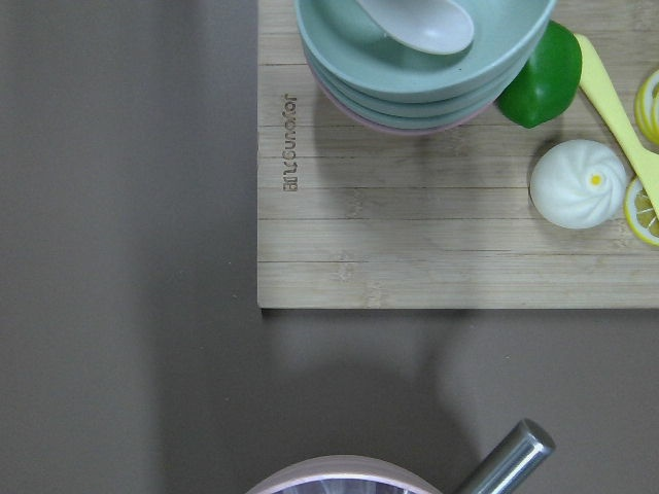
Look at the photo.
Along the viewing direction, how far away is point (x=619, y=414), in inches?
The depth is 14 in.

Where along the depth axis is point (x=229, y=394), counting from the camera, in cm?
35 cm, roughly.

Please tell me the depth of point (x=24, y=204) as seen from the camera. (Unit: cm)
Around 36 cm.

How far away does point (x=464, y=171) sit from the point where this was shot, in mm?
Point (x=464, y=171) sits about 343 mm away.

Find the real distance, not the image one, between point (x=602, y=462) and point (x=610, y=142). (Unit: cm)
Roughly 23 cm.

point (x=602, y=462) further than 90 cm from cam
No.

